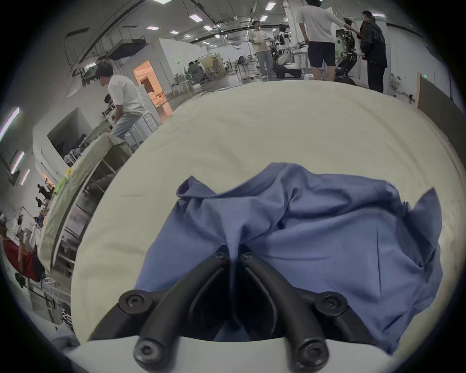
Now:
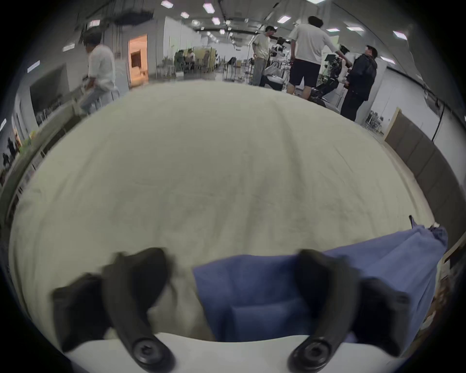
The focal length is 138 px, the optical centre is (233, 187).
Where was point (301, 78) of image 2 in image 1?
[321, 60]
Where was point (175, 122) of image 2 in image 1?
[323, 129]
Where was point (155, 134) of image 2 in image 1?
[322, 143]
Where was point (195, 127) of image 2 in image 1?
[349, 134]
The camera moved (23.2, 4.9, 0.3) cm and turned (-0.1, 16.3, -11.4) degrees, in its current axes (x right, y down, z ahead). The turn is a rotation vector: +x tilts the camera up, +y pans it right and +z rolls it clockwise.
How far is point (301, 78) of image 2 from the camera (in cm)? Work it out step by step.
Match in image 1: (321, 60)
Lens distortion: too large to triangulate
Estimated depth ≈ 158.0 cm
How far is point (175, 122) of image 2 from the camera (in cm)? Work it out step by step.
Match in image 1: (323, 129)
Lens distortion: too large to triangulate
Estimated depth ≈ 23.9 cm
